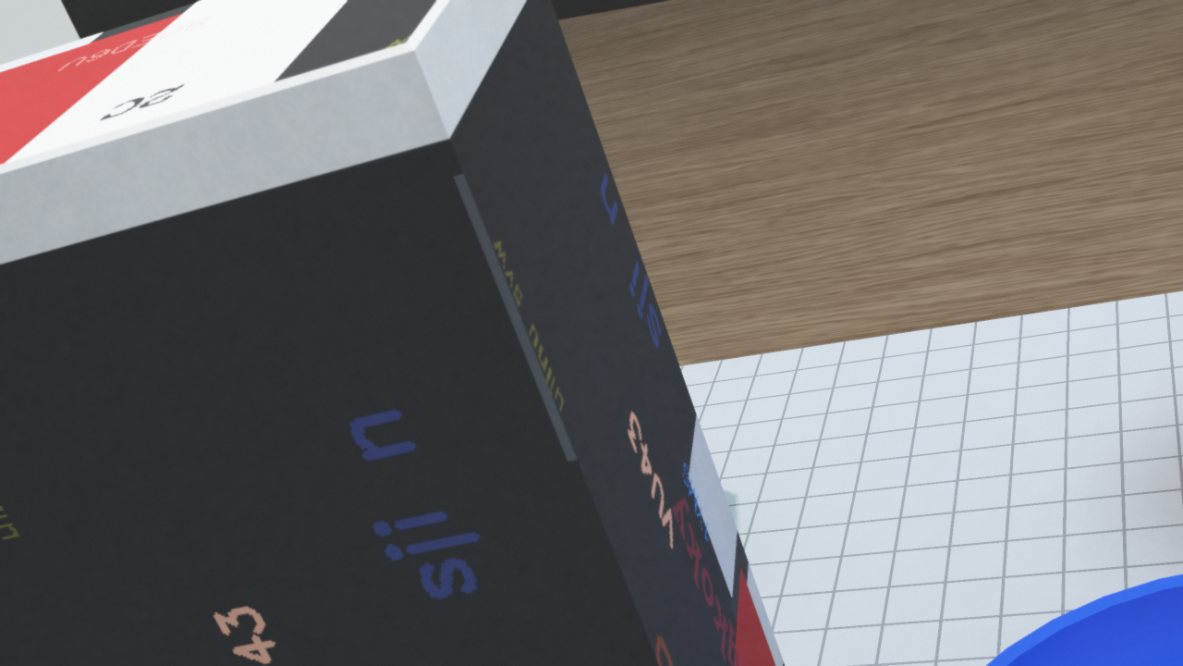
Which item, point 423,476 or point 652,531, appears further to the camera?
point 652,531

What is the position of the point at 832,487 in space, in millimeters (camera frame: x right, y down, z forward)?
(57, 36, 358)

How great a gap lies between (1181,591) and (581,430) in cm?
12.5

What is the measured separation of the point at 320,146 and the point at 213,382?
0.036m

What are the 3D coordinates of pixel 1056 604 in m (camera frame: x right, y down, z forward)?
(0.091, 0.053, 0.299)

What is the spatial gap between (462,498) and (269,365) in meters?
0.029

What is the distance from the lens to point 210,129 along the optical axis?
0.169m

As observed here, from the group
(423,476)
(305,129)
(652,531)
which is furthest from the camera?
(652,531)

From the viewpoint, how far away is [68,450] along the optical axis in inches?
7.63

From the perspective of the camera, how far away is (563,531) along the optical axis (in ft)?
0.623

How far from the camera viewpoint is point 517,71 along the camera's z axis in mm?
198

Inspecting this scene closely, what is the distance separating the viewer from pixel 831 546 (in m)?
0.339

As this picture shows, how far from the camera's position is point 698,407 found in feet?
1.350

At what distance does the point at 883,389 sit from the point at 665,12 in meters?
3.660

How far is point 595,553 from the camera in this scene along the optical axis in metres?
0.191

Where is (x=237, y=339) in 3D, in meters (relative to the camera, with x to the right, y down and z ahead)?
(-0.042, 0.001, 0.182)

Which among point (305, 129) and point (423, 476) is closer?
point (305, 129)

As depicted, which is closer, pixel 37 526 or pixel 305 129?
pixel 305 129

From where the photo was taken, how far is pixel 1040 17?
3.016 m

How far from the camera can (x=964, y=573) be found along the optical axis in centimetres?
31.6

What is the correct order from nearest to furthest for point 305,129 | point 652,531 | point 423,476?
point 305,129 → point 423,476 → point 652,531

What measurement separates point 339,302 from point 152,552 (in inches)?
1.91

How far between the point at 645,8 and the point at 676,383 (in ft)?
12.792
